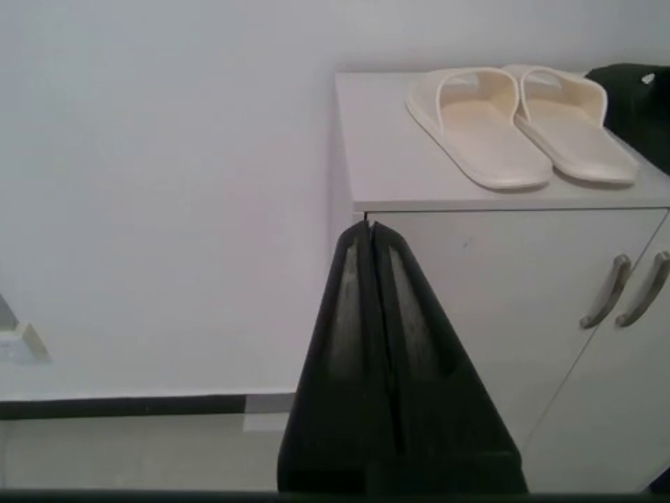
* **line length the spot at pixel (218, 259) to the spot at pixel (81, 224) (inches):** 7.5
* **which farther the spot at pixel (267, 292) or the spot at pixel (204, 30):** spot at pixel (267, 292)
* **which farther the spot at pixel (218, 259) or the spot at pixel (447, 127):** spot at pixel (218, 259)
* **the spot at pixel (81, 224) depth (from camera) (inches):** 24.2
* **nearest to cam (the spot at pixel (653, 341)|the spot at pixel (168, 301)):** spot at pixel (653, 341)
